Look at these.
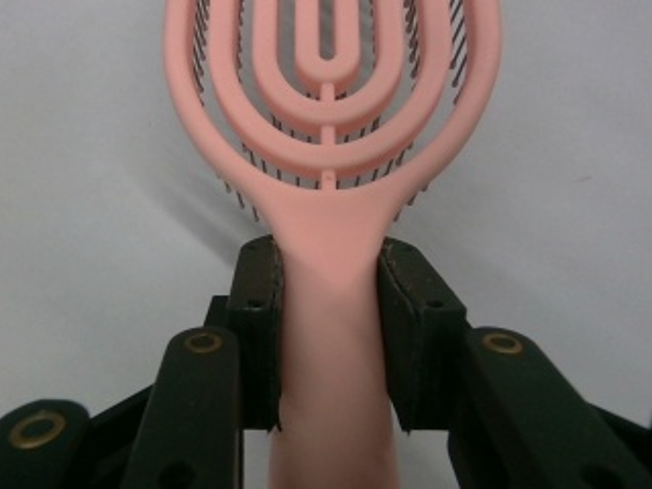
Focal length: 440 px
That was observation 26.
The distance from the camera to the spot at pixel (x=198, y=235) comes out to 5.2 inches.
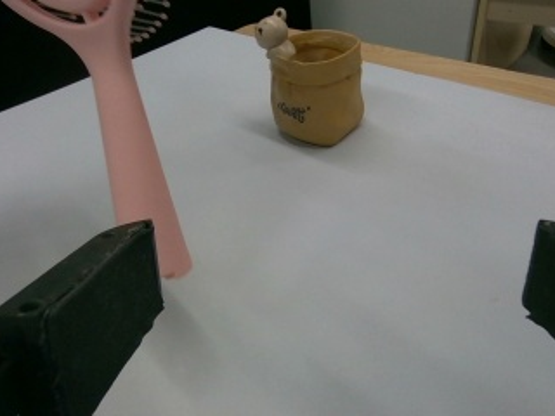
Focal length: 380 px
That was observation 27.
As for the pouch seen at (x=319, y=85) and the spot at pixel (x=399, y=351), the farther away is the pouch seen at (x=319, y=85).
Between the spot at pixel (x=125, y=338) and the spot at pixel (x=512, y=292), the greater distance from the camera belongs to the spot at pixel (x=512, y=292).
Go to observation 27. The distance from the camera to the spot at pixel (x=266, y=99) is 16.5 inches.
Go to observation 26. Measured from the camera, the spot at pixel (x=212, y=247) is 5.2 inches away.
